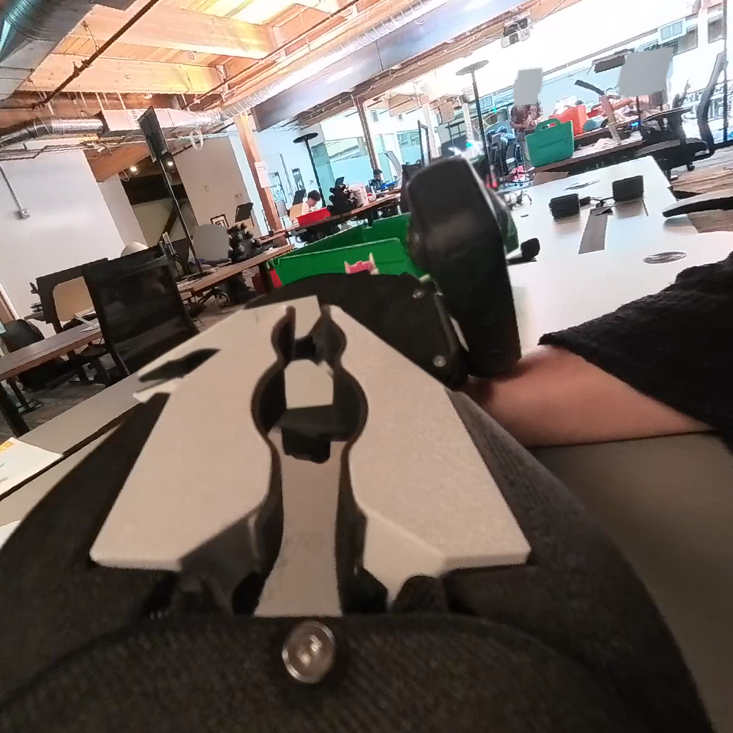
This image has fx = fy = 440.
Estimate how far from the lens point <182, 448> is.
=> 78 millimeters.
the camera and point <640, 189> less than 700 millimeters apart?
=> No.
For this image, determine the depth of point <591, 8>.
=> 5133 millimeters.
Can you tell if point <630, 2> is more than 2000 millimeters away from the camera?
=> Yes.
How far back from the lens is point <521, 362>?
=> 260 millimeters.
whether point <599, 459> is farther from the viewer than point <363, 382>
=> Yes.
